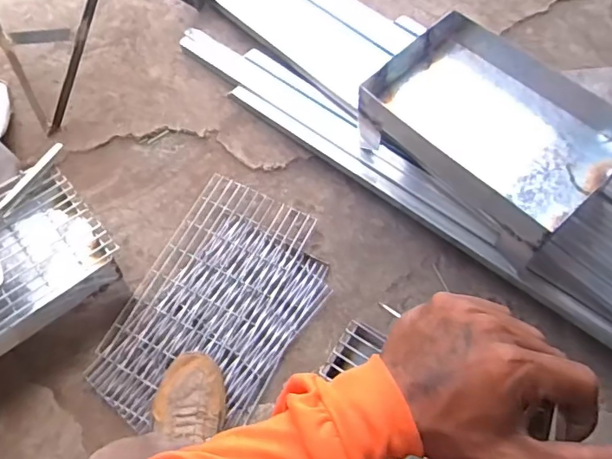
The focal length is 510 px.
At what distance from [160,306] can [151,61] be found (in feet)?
1.93

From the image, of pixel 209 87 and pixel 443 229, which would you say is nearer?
pixel 443 229

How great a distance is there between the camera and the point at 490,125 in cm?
91.3

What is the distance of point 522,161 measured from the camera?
86.0cm

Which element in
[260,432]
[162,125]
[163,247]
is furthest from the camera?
[162,125]

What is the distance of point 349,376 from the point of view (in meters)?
0.32

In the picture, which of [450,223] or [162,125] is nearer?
[450,223]

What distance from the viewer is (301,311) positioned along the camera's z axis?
89.1 cm

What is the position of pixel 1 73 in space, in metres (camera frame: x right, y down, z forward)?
(-0.681, -0.349, 1.115)

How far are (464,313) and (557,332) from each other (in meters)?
0.69

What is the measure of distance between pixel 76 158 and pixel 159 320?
1.340 feet

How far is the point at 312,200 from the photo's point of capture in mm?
1002

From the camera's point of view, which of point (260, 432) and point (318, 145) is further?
point (318, 145)

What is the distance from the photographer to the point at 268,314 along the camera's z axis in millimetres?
882

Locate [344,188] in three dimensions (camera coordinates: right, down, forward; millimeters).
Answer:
(76, -81, 1009)

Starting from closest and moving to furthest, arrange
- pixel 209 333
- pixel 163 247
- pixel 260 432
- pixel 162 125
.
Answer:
pixel 260 432
pixel 209 333
pixel 163 247
pixel 162 125

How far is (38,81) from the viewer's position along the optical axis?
3.607 feet

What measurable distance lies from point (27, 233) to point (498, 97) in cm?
80.8

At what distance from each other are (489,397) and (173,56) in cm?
108.4

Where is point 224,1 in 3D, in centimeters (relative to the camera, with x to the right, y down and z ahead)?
(-19.2, -53.6, 119.7)

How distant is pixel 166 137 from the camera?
1.06 m

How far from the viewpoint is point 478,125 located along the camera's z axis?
3.042 ft

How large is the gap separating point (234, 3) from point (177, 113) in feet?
1.05
